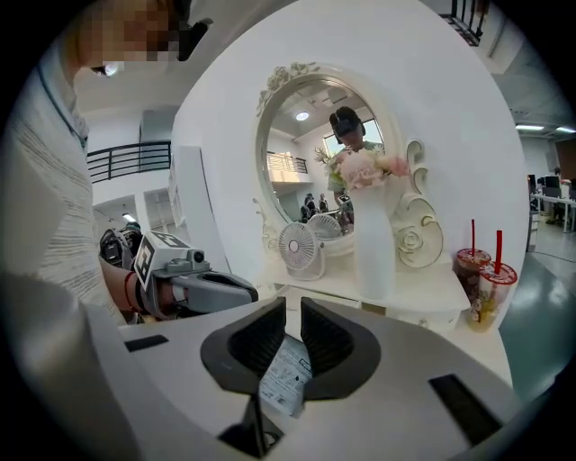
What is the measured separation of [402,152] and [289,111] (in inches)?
17.48

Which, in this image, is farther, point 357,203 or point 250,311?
point 357,203

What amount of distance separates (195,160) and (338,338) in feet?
4.995

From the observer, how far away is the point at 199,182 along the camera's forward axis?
1.067 metres

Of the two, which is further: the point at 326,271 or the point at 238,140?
the point at 238,140

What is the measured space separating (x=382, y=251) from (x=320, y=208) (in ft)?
0.993

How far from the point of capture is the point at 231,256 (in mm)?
1091

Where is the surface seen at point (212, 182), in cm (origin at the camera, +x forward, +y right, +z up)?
(100.5, -64.7, 41.1)

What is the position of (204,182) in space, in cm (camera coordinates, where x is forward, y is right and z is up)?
(110.3, -80.0, 46.0)

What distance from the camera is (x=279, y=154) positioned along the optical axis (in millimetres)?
530

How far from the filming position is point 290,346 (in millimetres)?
236

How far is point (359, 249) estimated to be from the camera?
271 millimetres

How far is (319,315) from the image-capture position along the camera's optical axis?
78 millimetres

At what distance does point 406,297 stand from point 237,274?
117.6cm

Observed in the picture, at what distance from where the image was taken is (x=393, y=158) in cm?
18.2

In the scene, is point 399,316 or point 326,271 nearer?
point 399,316

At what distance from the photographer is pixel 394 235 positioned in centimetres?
29.2
